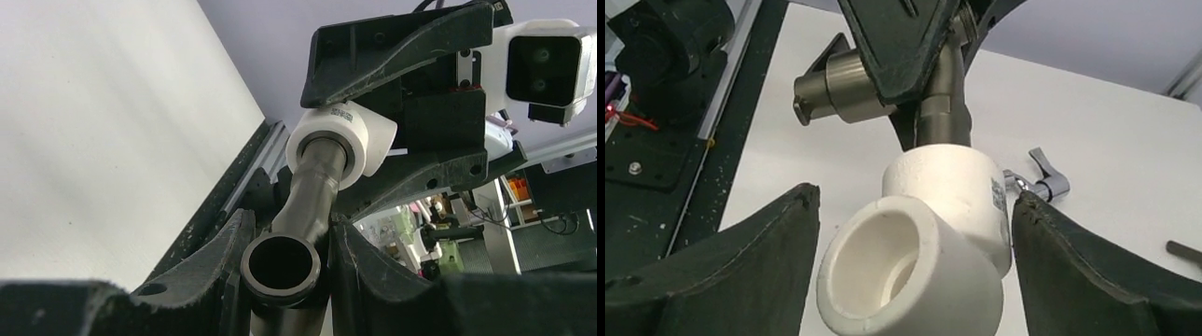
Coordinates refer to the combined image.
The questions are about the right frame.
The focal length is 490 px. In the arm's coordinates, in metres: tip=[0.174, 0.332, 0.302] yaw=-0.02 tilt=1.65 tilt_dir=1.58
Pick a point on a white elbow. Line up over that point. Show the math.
White elbow: pixel (918, 264)
Where the gripper would land: (912, 198)
Gap right in the image ≈ -0.007 m
Gap up in the image ≈ -0.042 m
Image right, in the arm's axes = (cos(yaw), sin(yaw)) = (cos(-0.02), sin(-0.02)) = (1.000, -0.020)
Image up, in the arm's axes = (-sin(yaw), cos(yaw)) = (0.020, 1.000)
Move = gap right * image right + gap up * image up = -0.007 * (1.000, -0.020) + (-0.042) * (0.020, 1.000) = (-0.008, -0.042) m
New position = tip + move = (0.174, 0.332) + (-0.008, -0.042) = (0.166, 0.290) m
Distance to move = sqrt((-0.008)^2 + (-0.042)^2) = 0.043 m
Lined up already (within 0.02 m)? 0.043 >= 0.02, so no
